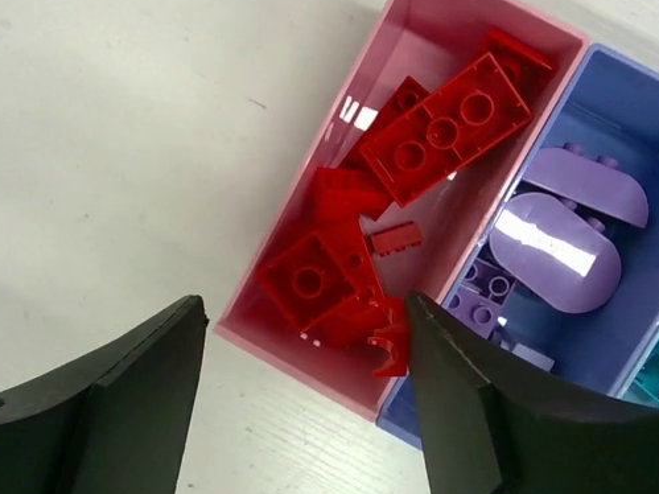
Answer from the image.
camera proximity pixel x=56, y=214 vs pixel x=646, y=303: Pixel x=646, y=303
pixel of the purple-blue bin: x=637, y=155
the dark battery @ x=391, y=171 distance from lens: Not in frame
